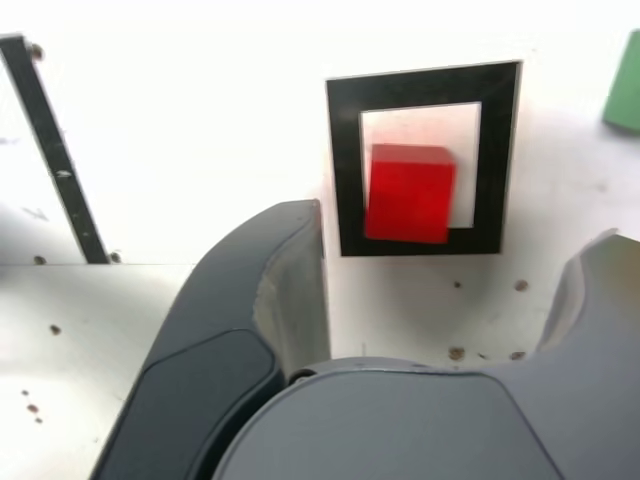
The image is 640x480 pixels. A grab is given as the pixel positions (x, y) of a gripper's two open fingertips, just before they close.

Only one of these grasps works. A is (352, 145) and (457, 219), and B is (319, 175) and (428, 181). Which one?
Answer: A

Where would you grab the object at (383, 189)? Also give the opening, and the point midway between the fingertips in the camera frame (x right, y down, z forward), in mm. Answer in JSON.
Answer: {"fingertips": [[351, 182], [462, 187]], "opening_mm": 60, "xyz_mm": [49, -30, 213]}

